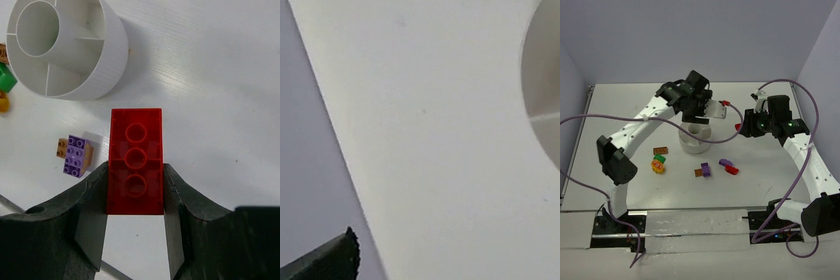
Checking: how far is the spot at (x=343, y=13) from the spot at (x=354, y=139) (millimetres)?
approximately 143 millimetres

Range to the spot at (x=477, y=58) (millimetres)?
approximately 389 millimetres

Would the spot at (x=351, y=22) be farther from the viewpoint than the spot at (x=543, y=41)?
yes

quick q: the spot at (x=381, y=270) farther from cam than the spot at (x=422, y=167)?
yes

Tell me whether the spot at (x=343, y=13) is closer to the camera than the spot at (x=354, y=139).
yes

